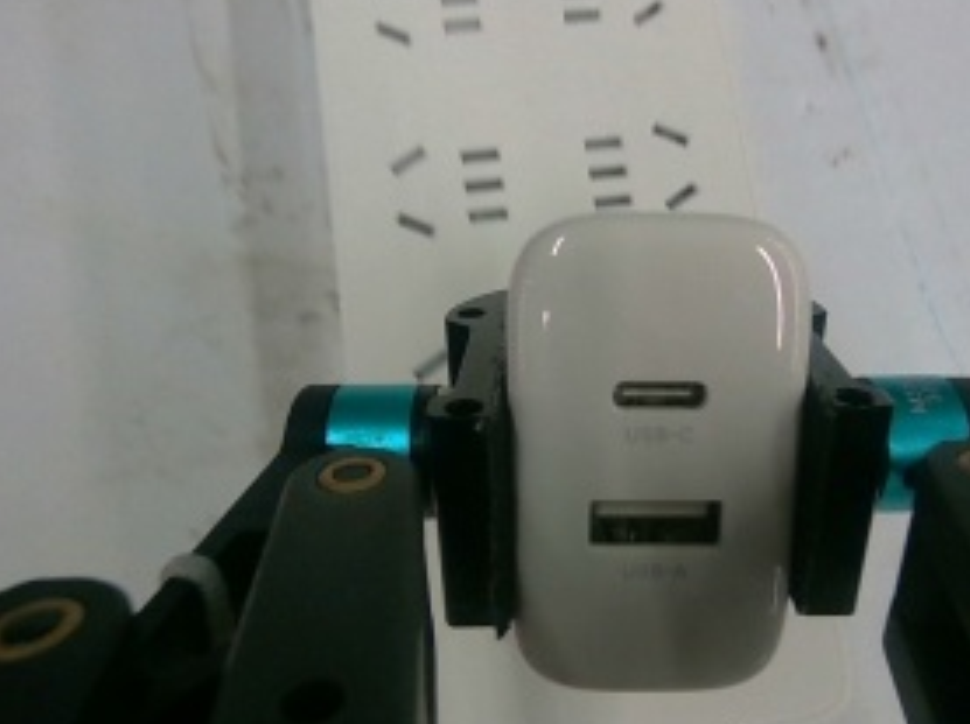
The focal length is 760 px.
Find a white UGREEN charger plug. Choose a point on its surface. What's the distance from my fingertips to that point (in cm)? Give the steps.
Where the fingertips would meet: at (626, 438), depth ≈ 11.2 cm
White UGREEN charger plug: at (656, 337), depth ≈ 8.9 cm
Forward = object depth - fingertip depth = 8.9 - 11.2 = -2.3 cm
Right of the fingertips ≈ 0.2 cm
Down from the fingertips ≈ -1.3 cm
Straight-line distance = √(forward² + right² + down²) = √((-2.3)² + 0.2² + (-1.3)²) = 2.6 cm
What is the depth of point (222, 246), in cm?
17.5
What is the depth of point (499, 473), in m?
0.088
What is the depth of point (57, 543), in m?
0.163
